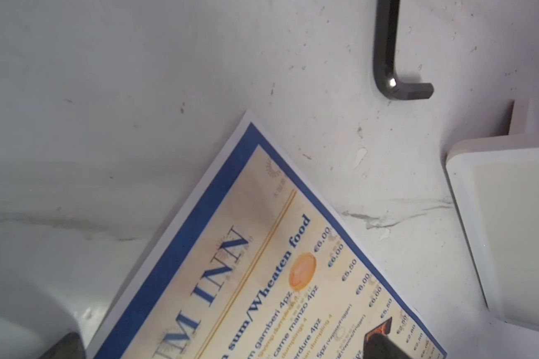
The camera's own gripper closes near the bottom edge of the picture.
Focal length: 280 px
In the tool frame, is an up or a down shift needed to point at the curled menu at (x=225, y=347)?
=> down
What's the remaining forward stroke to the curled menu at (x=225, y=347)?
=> approximately 20 mm
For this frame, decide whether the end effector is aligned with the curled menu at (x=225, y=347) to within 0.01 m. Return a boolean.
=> false
